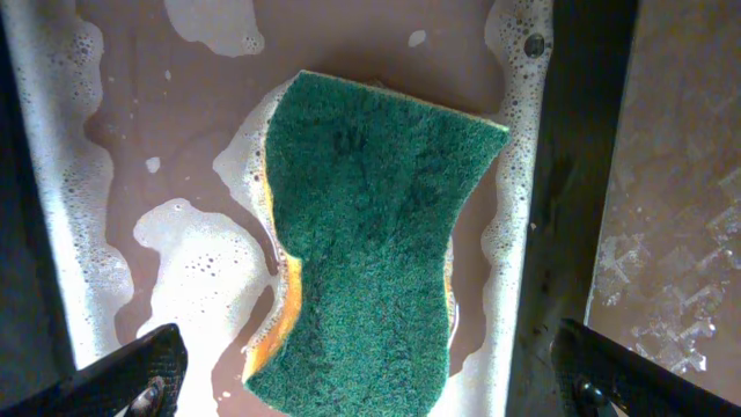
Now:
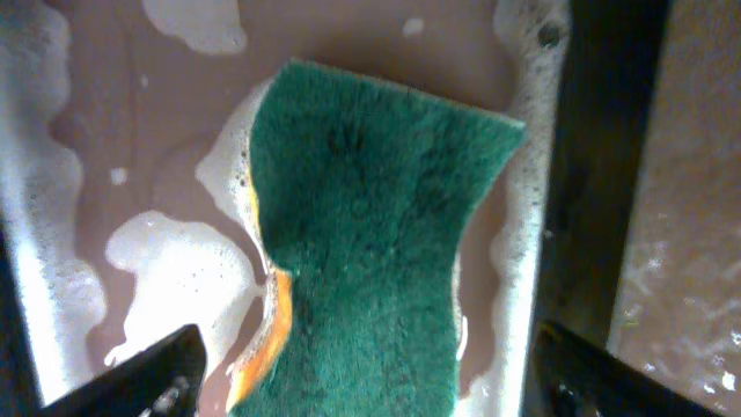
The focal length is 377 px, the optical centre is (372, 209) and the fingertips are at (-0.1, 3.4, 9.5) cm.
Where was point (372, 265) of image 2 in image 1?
[373, 252]
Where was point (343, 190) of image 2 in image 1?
[347, 186]
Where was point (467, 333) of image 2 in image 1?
[459, 315]
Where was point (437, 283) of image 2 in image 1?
[430, 269]
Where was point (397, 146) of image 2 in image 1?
[395, 147]
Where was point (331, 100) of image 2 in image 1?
[337, 107]
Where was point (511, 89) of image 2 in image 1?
[499, 94]
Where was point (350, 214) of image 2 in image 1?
[353, 208]
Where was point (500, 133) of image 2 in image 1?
[486, 136]
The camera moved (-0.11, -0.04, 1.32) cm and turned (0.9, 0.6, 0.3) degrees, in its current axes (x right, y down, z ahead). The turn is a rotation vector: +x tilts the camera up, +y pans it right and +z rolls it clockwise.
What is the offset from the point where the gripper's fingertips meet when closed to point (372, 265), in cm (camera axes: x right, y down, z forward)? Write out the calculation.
Match in image 1: (373, 252)
Lens distortion: small
Corrected for the turn = (373, 252) rotated by (-0.9, -0.6, -0.3) degrees = (369, 258)
Disparity in y = 258 - 265 = -7 px, too small to triangulate
Depth: about 10.3 cm
Right of the camera = (x - centre x) * depth / focal length = (372 - 372) * 10.3 / 377 = 0.0 cm
Down from the camera = (y - centre y) * depth / focal length = (265 - 209) * 10.3 / 377 = 1.5 cm
Offset = (right, down, depth) - fingertips = (0.0, 1.5, 10.3) - (-0.1, 3.4, 9.5) = (0.1, -1.9, 0.8) cm
If I closed now, would that point be between the fingertips? no
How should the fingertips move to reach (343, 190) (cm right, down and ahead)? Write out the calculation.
Match in image 1: (347, 186)
Lens distortion: small
Corrected for the turn = (347, 186) rotated by (-0.9, -0.6, -0.3) degrees = (343, 192)
Disparity in y = 192 - 190 = 2 px, too small to triangulate
Depth: about 9.8 cm
Right of the camera = (x - centre x) * depth / focal length = (343 - 372) * 9.8 / 377 = -0.8 cm
Down from the camera = (y - centre y) * depth / focal length = (190 - 209) * 9.8 / 377 = -0.5 cm
Offset = (right, down, depth) - fingertips = (-0.8, -0.5, 9.8) - (-0.1, 3.4, 9.5) = (-0.7, -3.9, 0.3) cm
If I closed now, would that point be between the fingertips? no
